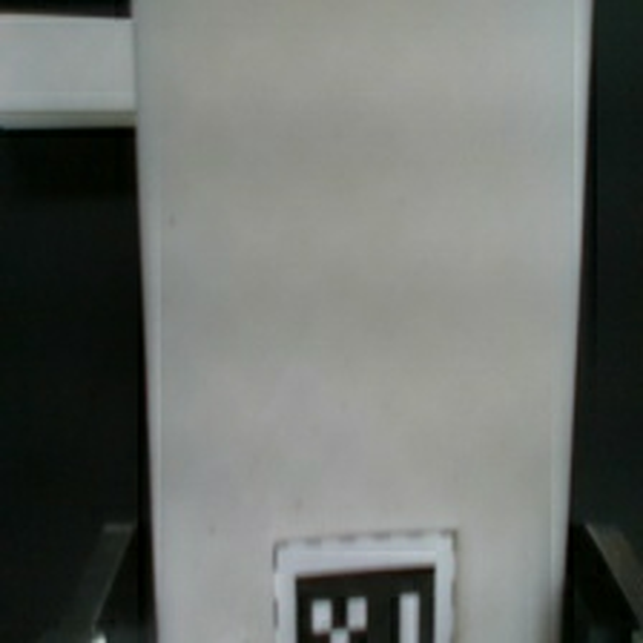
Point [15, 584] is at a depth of 8.3 inches.
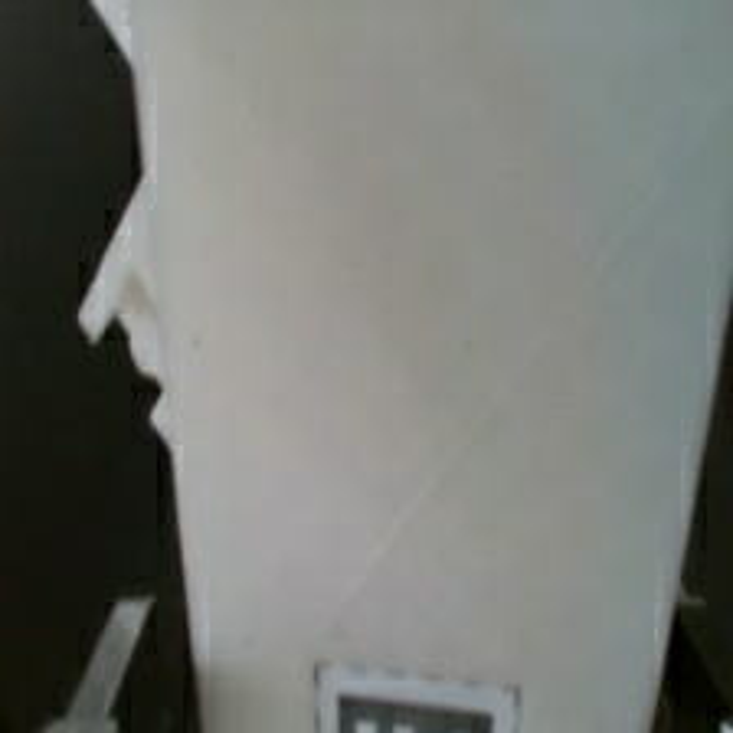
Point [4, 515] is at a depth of 11.2 inches.
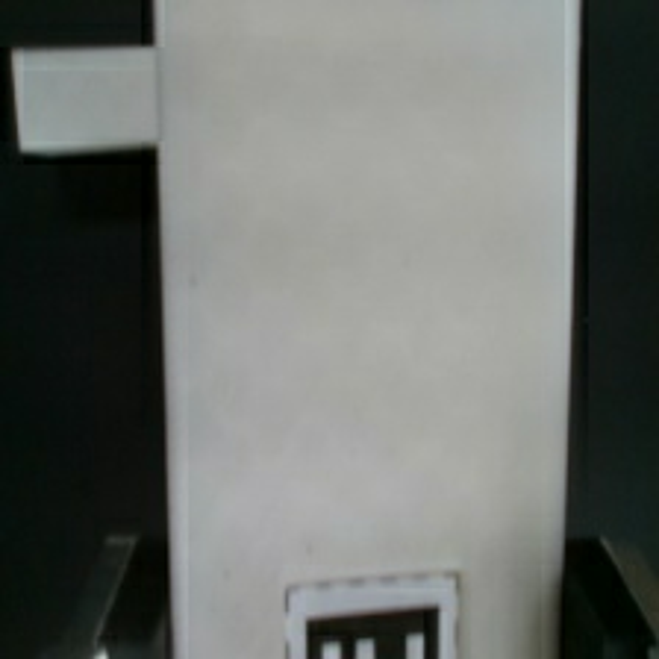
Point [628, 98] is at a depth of 10.0 inches.
